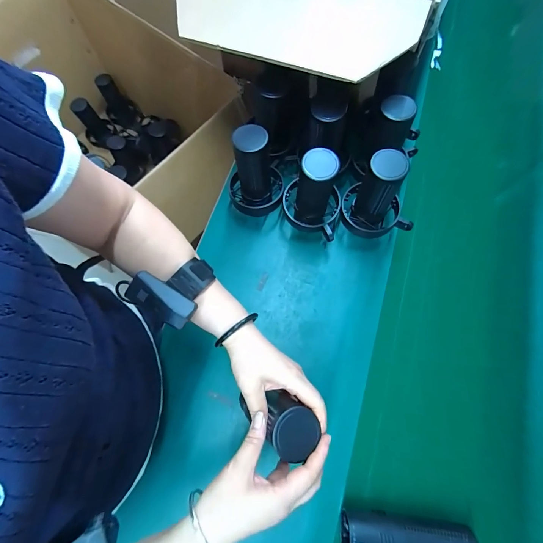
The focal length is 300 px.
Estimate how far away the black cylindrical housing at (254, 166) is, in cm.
49.9
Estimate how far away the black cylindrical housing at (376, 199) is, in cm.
46.9
